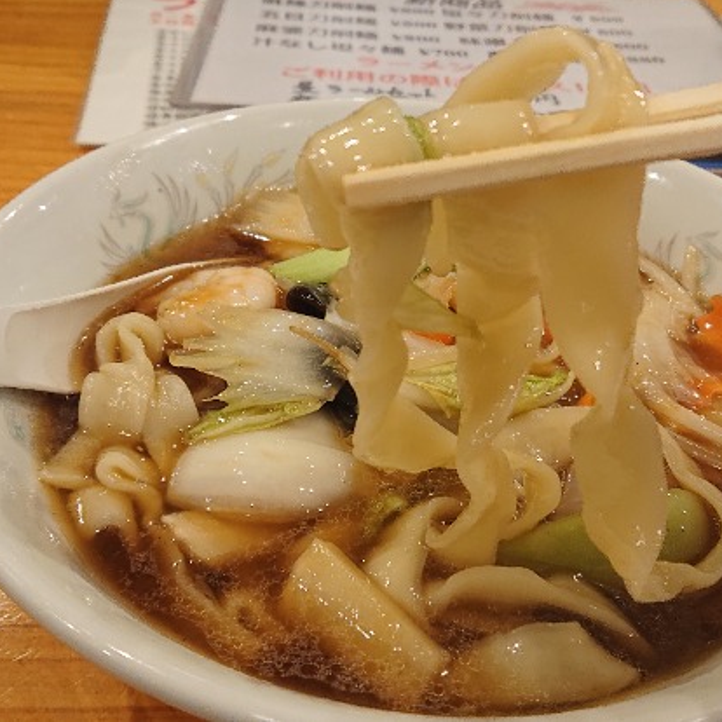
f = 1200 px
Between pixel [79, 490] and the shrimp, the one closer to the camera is pixel [79, 490].
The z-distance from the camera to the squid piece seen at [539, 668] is 8 in.
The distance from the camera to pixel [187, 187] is 12 in.
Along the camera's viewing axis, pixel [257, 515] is 9 in out.
